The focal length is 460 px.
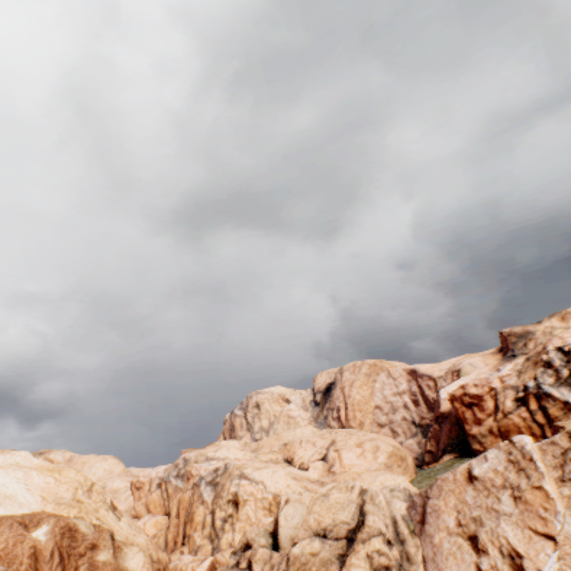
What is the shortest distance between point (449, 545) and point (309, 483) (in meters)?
53.1

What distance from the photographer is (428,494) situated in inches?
691

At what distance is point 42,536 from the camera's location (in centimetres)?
3533

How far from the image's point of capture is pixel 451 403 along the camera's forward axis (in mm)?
77122

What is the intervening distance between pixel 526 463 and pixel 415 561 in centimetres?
544

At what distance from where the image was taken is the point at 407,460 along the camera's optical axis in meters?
73.6

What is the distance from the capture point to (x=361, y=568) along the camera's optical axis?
14.8 m

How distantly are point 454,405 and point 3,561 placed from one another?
66.5 m

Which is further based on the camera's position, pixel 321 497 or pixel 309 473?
pixel 309 473

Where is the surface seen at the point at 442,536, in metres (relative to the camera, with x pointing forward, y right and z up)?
(16.13, 5.84, -9.44)

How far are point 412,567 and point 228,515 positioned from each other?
4916 centimetres

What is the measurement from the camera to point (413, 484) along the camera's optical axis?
6747cm

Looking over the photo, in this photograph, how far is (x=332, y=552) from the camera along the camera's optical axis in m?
16.1

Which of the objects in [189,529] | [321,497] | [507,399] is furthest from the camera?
[507,399]

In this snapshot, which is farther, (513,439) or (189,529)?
(189,529)

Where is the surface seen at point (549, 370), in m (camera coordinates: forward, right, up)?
(64.32, 36.63, -12.45)

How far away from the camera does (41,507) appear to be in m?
45.0

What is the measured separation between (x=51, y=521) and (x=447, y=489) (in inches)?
1387

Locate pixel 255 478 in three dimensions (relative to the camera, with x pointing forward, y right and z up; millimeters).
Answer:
(61058, -4175, -27388)

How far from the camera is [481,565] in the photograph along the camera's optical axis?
47.3 feet

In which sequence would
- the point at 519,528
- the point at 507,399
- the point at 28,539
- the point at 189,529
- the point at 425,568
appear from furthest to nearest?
1. the point at 507,399
2. the point at 189,529
3. the point at 28,539
4. the point at 425,568
5. the point at 519,528

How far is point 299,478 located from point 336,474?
414 inches

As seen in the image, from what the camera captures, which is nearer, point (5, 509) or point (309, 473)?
point (5, 509)
